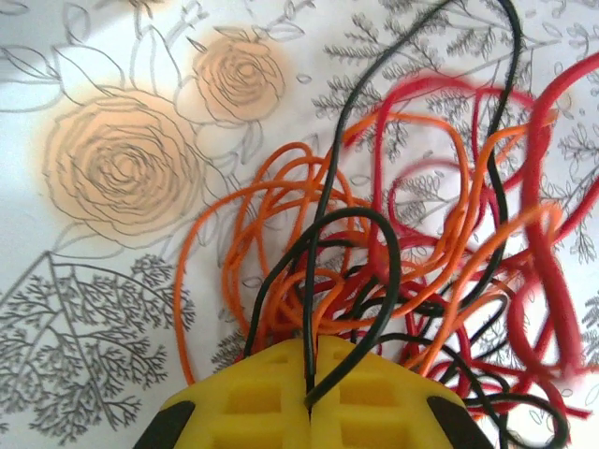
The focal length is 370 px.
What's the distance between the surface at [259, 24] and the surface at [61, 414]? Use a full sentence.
The estimated distance from the surface at [61, 414] to the surface at [259, 24] is 120 millimeters.
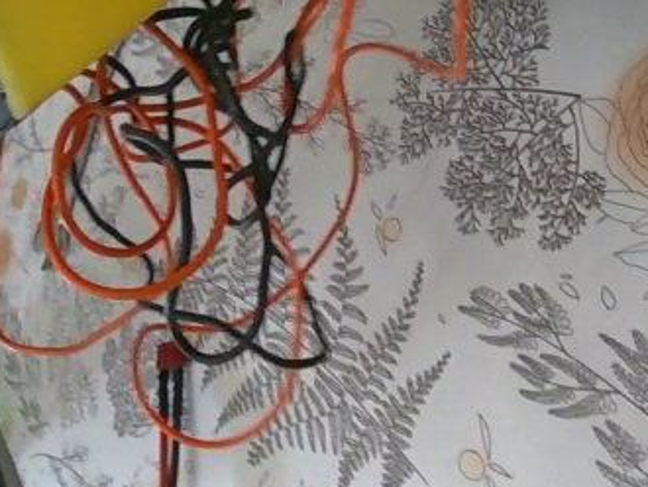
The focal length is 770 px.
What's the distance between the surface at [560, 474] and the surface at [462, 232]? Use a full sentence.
The estimated distance from the surface at [462, 232] to the surface at [560, 474] is 69 millimeters.
